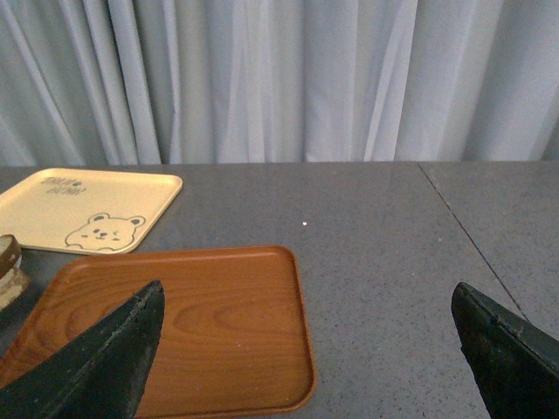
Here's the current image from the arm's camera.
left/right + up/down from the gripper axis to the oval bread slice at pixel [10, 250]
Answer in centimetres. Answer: left by 29.5 centimetres, down by 14.8 centimetres
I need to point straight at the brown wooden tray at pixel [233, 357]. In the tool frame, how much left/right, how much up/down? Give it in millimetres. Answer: left by 54 millimetres, down by 227 millimetres
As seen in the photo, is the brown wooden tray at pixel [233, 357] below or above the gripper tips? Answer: below
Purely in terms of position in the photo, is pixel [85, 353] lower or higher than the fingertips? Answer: lower
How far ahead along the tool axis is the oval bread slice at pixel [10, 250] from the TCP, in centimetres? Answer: roughly 22.1 centimetres
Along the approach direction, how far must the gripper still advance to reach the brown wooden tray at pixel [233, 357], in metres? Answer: roughly 0.151 metres
